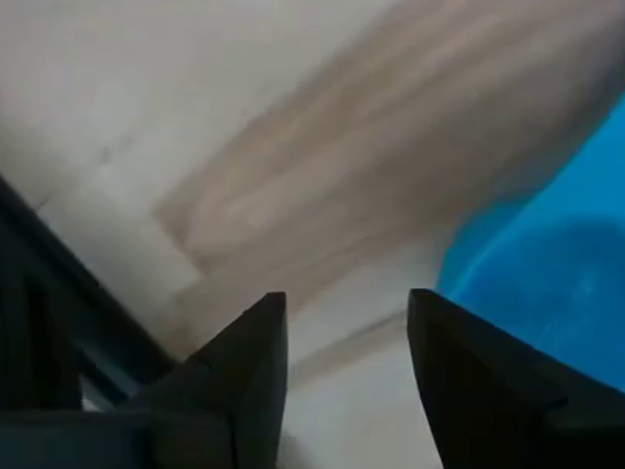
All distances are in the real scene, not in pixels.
The segment joining the point at [260, 56] and the point at [168, 227] has a length of 2.5 inches.
In this image, the depth of the point at [304, 113] is roughly 6.0 inches.
The front-to-back separation from the point at [469, 54] back to the point at [168, 227] is 0.9 inches.
The vector from the point at [446, 96] to the point at [202, 226] has a length of 3.5 inches.
The distance from the camera to the point at [47, 128] is 5.9 inches.
The point at [469, 54] and the point at [47, 128] sit about 5.1 inches from each other.
